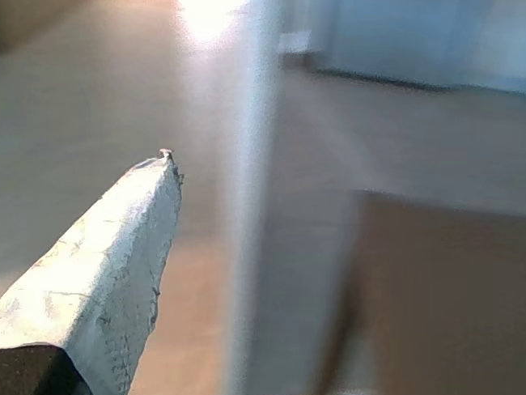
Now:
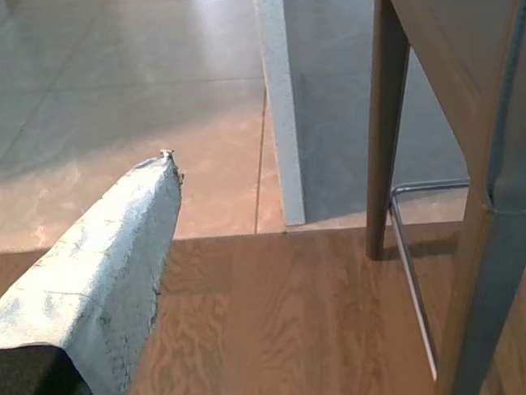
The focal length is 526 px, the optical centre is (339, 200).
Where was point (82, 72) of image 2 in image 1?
[45, 168]
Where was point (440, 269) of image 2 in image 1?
out of view
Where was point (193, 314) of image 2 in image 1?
out of view
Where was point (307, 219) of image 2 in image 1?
out of view
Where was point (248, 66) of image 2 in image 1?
[217, 196]
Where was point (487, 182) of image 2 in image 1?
out of view
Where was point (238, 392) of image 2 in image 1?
out of view
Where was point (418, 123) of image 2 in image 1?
hidden
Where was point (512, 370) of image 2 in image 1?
out of view
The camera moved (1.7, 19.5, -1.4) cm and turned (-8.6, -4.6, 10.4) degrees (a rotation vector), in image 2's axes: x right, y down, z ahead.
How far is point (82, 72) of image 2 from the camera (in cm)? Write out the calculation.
In image 1: (45, 168)
Lens distortion: small
Without the rotation = (45, 168) rotated by (8.6, 4.6, -10.4) degrees = (87, 140)
Shift in y = 140 - 72 = 68 px
Pixels from centre = 140 - 200 = -60 px
Depth = (focal length * move down - pixels from centre * move ahead) / shift = (526 * 19.5 - (-60) * (-1.4)) / 68 = (10257 - 84) / 68 = 10173 / 68 = 149.6 cm
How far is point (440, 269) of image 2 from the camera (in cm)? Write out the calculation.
In image 1: out of view, so can't triangulate
Depth: about 94.1 cm
